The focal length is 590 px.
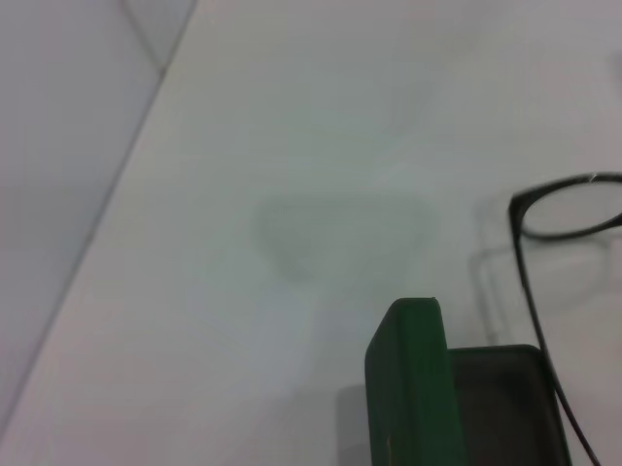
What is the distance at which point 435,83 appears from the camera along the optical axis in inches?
15.35

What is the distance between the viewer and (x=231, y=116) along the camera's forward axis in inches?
16.23

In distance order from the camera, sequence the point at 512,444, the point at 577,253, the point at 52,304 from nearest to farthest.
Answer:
the point at 512,444
the point at 577,253
the point at 52,304

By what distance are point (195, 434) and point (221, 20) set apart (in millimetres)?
311

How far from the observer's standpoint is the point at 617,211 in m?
0.321

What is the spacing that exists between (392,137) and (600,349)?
170 mm

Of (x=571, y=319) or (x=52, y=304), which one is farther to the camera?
(x=52, y=304)

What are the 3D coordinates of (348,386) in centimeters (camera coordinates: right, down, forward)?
(2.2, 7.8, 30.4)

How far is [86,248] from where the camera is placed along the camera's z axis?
380mm

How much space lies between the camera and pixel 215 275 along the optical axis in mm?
353

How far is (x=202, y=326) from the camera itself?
338mm

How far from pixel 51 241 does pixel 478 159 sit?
257 millimetres

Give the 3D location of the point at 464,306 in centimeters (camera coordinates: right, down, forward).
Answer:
(8.4, 3.7, 31.2)

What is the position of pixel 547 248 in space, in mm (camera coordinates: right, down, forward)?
(130, 7, 319)

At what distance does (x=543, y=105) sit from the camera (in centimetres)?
36.4

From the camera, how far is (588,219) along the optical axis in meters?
0.322

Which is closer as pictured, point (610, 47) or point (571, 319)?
point (571, 319)

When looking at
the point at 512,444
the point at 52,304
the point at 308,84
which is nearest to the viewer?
the point at 512,444

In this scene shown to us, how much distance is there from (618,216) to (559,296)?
0.057 metres

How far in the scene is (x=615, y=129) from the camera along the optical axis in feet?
1.132

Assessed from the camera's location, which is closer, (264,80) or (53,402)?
(53,402)

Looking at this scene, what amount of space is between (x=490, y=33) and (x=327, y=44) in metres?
0.112

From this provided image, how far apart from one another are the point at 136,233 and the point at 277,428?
0.515ft
